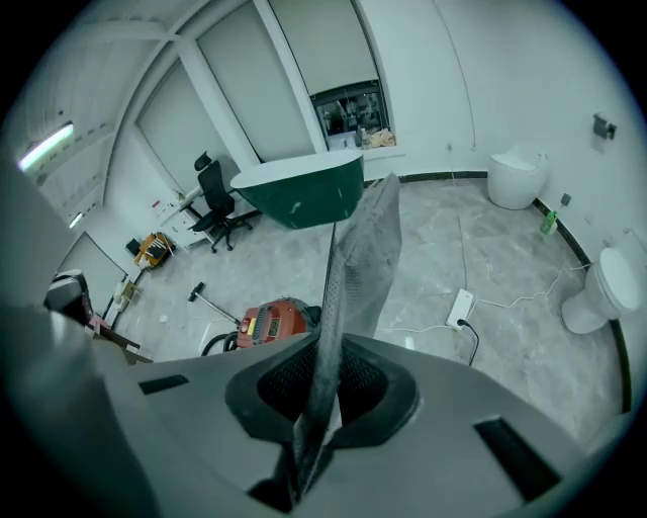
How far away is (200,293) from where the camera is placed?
141.5cm

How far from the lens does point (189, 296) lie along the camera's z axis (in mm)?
1360

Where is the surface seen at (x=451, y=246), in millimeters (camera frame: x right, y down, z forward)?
(888, -94, 884)

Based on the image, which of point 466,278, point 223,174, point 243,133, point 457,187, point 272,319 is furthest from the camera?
point 223,174

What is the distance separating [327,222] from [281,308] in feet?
3.625

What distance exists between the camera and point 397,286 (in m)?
0.852

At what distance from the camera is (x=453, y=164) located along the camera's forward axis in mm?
1244

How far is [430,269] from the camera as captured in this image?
2.770 ft

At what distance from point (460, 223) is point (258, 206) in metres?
1.798

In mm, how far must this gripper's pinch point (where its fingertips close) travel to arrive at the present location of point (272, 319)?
421

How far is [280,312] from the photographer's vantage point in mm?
476

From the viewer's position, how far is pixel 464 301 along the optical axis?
64.8cm

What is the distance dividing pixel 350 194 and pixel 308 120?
37.36 inches

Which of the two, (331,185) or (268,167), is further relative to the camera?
(268,167)

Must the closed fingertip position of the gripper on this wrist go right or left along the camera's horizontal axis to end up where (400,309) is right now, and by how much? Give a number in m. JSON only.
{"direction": "right", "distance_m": 0.428}

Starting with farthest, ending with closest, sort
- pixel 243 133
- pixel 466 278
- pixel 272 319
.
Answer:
pixel 243 133, pixel 466 278, pixel 272 319

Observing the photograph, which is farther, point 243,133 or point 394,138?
point 243,133

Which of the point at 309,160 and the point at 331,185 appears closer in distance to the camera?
the point at 331,185

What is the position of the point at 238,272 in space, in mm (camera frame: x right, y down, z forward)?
(-868, 130, 1428)

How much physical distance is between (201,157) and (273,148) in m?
1.016

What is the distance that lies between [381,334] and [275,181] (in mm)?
1263

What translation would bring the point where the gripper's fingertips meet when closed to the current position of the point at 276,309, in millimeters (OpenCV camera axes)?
(-153, 113, 383)

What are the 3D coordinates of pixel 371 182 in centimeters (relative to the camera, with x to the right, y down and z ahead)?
(56.2, -91.2, 165.3)

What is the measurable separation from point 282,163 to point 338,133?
0.749 metres

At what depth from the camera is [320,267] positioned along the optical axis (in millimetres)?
1133

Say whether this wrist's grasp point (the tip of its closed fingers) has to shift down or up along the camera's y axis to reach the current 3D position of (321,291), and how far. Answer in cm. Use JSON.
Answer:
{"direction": "down", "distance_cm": 15.9}

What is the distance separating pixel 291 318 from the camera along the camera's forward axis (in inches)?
17.80
